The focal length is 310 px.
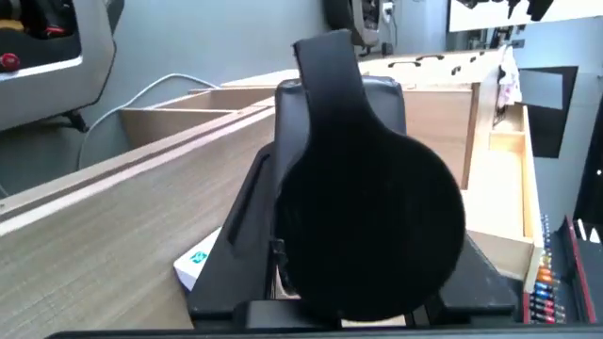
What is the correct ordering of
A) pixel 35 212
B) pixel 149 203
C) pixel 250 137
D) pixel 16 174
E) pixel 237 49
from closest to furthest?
pixel 35 212
pixel 149 203
pixel 250 137
pixel 16 174
pixel 237 49

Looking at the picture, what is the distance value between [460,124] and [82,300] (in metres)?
0.791

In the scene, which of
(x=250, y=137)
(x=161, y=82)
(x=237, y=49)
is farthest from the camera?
(x=237, y=49)

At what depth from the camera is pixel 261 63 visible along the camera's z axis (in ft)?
4.768

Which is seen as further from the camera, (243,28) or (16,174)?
(243,28)

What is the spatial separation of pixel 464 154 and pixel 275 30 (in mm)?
1106

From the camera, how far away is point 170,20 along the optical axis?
3.391 ft

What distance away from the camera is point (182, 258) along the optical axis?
358 millimetres

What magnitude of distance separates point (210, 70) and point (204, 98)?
213mm

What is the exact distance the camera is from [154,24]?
99.2 centimetres

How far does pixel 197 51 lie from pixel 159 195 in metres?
0.966

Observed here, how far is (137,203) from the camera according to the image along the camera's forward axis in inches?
11.92

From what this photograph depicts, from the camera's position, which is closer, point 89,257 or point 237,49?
point 89,257

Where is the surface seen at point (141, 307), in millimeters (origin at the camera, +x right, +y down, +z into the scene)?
(-169, 150, 325)

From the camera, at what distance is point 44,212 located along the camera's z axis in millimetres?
243

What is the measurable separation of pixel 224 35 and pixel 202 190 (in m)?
1.051

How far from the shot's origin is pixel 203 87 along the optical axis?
3.899 feet

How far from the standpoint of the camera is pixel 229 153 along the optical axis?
400mm

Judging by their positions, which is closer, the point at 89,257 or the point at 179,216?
the point at 89,257

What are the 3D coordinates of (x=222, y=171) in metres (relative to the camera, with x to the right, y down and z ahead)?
(-0.100, 0.006, 0.396)

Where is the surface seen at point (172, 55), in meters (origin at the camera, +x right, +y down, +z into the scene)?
(-0.441, -0.389, 1.061)

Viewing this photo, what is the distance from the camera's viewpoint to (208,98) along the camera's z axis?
106.4 cm

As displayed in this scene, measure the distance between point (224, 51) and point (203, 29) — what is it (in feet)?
0.405
